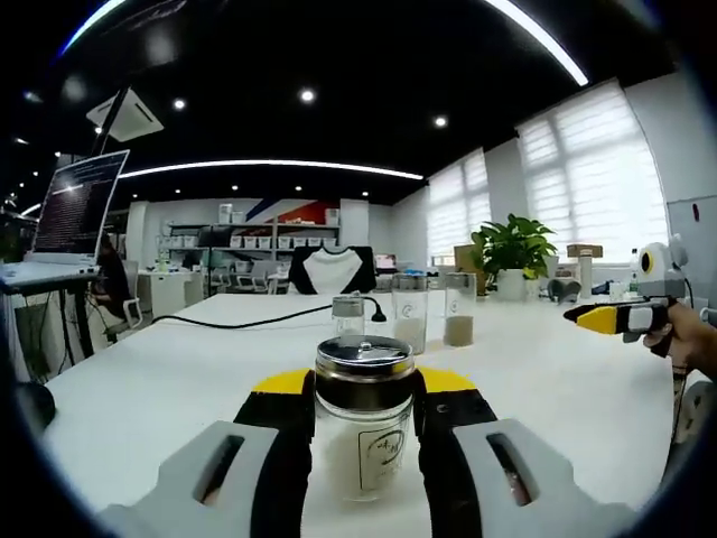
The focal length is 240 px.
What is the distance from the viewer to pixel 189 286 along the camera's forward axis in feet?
9.533

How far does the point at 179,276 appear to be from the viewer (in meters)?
2.533

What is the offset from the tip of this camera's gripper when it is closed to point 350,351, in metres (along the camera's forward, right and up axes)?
(-0.026, -0.004, 0.014)

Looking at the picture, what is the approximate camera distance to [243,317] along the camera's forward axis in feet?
1.725

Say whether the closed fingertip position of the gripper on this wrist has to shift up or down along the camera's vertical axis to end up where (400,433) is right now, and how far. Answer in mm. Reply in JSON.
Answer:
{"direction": "down", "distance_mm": 31}

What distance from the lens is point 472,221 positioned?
3223 mm

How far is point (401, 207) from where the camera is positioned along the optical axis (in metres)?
5.435

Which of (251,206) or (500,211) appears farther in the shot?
(251,206)

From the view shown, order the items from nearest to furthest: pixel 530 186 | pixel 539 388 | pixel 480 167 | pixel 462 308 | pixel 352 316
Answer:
pixel 539 388, pixel 352 316, pixel 462 308, pixel 530 186, pixel 480 167

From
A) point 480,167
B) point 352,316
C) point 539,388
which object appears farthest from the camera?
point 480,167

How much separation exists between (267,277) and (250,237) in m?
1.106

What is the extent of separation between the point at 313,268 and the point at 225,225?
430.5 centimetres

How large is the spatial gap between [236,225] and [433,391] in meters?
5.487

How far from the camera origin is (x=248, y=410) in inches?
2.53

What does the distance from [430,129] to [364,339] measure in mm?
3727

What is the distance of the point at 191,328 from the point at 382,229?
536.8cm

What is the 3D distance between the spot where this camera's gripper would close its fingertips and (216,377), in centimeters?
20.9

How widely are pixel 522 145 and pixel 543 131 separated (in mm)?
377

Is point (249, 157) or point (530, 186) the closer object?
point (530, 186)

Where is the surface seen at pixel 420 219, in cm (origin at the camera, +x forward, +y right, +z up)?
(467.0, 111.4, 97.2)

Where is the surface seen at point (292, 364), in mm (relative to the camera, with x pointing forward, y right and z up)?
(286, -98, -132)

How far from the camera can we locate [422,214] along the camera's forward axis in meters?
4.608

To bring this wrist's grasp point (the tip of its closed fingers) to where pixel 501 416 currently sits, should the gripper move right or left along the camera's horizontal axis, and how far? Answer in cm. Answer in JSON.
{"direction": "right", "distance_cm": 12.3}

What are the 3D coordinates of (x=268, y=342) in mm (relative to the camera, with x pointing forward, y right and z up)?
(366, -168, -130)

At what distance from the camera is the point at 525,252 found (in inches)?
30.78

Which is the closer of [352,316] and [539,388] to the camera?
[539,388]

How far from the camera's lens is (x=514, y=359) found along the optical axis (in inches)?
10.84
